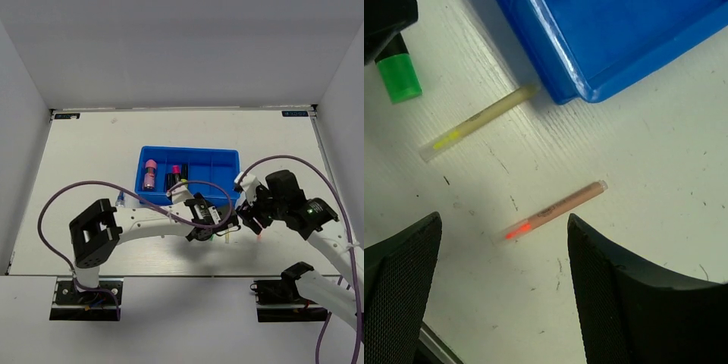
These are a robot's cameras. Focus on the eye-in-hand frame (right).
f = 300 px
required lateral move for the pale stick @ (x=479, y=123): left
remaining end effector advance to the reddish stick @ (x=555, y=207) (inches): 3.3
the pale stick @ (x=479, y=123) distance along gripper axis (inches): 4.8
the reddish stick @ (x=555, y=207) L/R of the jaws: right
